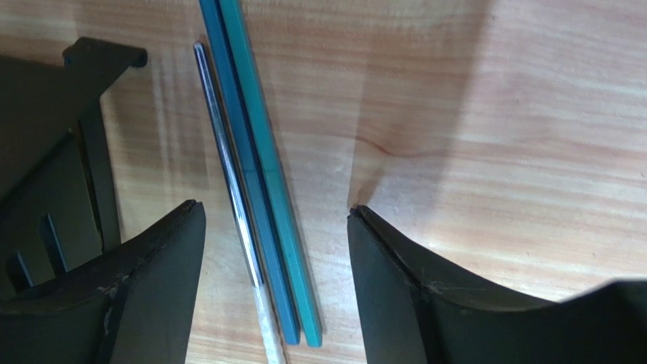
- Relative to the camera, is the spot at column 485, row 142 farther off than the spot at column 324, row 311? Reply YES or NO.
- NO.
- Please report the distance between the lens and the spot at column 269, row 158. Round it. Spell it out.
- Six inches.
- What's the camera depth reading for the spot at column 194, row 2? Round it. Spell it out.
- Four inches.
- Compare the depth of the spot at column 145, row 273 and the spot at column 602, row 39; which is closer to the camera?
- The spot at column 145, row 273.
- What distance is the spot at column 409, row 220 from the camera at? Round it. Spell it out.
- Six inches.
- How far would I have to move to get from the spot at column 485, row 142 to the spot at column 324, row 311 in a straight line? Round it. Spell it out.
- Four inches.
